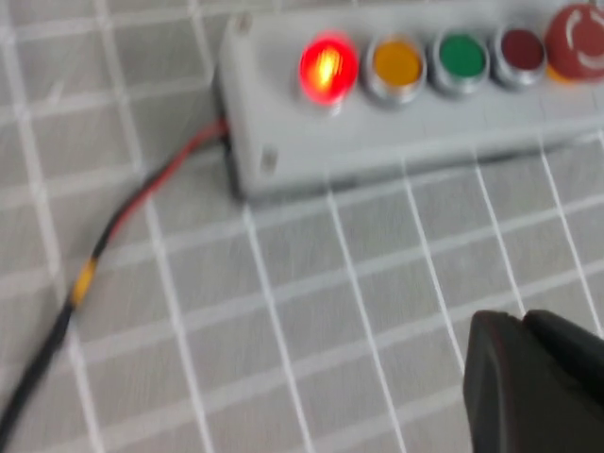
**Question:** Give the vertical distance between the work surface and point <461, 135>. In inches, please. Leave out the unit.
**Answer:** 2.5

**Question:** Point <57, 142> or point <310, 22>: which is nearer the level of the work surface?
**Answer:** point <57, 142>

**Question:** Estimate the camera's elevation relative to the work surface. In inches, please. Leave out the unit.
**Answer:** 11.5

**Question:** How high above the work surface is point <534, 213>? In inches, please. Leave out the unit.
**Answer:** 0.0

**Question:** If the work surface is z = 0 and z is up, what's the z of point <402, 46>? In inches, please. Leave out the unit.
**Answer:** 2.9

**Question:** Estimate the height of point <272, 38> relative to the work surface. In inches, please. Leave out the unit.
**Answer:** 2.6

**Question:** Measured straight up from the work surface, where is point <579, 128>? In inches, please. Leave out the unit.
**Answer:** 2.3

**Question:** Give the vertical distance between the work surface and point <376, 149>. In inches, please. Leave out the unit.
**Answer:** 2.5

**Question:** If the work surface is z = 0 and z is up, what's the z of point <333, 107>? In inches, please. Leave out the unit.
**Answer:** 2.7

